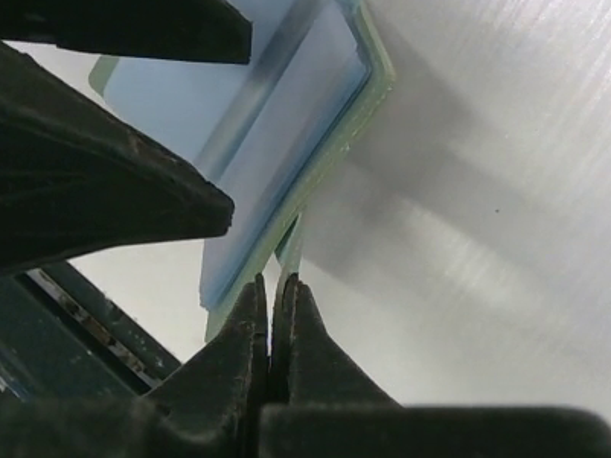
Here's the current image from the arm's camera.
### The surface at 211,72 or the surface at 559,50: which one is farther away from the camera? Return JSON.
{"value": "surface at 211,72"}

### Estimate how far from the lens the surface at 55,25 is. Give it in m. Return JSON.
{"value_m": 0.170}

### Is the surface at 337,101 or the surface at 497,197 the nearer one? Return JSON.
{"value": "surface at 337,101"}

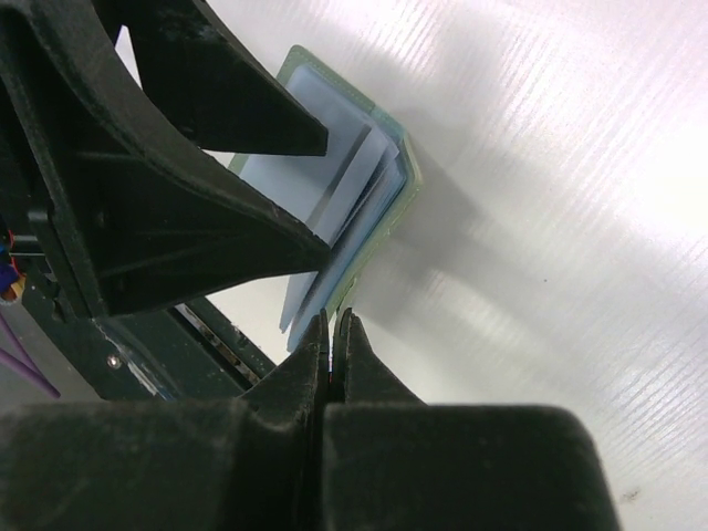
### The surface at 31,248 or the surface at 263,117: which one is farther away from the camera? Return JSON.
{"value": "surface at 263,117"}

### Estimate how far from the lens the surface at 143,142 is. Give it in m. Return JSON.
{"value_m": 0.096}

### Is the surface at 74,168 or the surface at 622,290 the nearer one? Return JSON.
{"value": "surface at 74,168"}

